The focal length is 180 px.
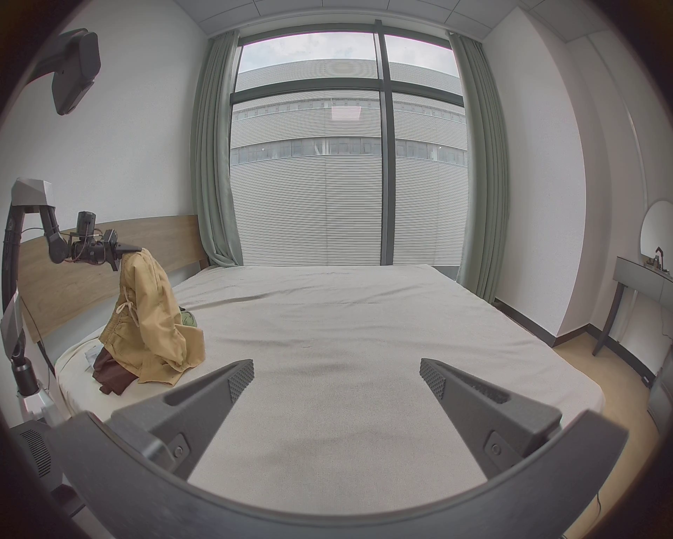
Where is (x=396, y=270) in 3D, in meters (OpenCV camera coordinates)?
(0.458, -0.001, 1.348)

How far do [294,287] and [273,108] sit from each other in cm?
159.6

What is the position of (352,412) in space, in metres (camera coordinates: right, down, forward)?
(0.034, 0.299, 0.321)

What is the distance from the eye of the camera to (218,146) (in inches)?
45.27

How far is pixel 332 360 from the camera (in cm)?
47.7

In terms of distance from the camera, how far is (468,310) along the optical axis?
69.7 cm

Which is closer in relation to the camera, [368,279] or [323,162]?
[368,279]

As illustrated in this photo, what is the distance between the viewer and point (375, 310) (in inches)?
29.64

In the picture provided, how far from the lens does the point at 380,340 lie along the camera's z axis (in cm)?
55.4

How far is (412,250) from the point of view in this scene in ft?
4.876

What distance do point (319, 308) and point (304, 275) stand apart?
502 millimetres

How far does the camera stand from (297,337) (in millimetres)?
583

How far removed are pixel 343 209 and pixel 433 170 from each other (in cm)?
85.3

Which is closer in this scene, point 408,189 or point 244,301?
point 244,301

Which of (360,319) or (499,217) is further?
(499,217)

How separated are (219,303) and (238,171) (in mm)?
1232

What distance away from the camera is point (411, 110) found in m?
1.195

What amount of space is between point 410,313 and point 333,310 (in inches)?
12.81

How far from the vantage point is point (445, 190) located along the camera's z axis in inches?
53.21

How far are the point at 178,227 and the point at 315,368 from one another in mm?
1452

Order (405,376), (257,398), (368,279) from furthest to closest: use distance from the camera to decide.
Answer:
1. (368,279)
2. (405,376)
3. (257,398)

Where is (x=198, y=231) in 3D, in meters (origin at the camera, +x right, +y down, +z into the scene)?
(-1.196, -0.332, 1.327)

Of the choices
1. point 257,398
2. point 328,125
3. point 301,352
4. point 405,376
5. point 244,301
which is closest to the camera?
point 257,398
